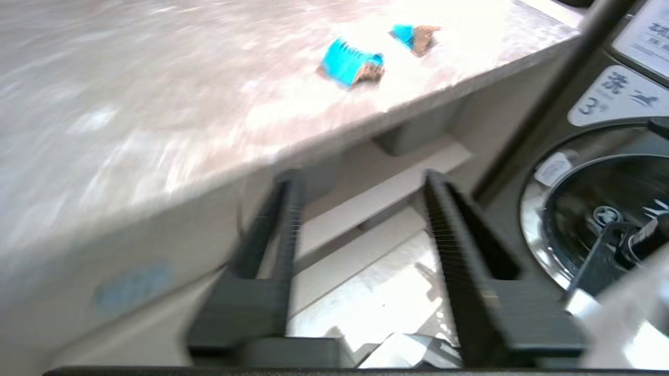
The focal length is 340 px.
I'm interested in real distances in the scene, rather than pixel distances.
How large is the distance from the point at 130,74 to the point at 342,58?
10.10 inches

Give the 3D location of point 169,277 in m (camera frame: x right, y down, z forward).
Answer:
(-0.245, 0.125, 0.495)

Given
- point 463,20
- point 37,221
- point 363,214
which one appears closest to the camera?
point 37,221

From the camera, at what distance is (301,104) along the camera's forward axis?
0.41 meters

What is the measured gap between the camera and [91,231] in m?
0.28

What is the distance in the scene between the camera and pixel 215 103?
0.39 metres

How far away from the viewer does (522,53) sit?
570 millimetres

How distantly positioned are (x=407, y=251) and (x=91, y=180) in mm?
1151

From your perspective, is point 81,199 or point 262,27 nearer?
point 81,199

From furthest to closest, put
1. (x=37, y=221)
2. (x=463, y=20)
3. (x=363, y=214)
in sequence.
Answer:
(x=363, y=214), (x=463, y=20), (x=37, y=221)

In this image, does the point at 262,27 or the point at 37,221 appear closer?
the point at 37,221

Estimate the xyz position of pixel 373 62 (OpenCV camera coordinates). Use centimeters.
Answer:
(5.2, -17.8, 46.1)

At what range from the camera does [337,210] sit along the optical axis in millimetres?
828

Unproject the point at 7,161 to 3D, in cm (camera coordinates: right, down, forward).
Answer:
(-29.2, -2.8, 29.7)

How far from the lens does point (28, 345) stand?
1.319 feet

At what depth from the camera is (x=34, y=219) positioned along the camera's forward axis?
269 mm

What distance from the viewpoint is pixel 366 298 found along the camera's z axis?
1171 millimetres

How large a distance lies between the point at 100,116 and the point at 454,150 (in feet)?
2.98

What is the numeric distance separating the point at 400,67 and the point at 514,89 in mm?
558

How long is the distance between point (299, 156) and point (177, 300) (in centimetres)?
34.7

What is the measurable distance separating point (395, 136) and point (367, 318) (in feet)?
2.00

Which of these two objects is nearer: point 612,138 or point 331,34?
point 331,34

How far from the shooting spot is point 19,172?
0.960ft
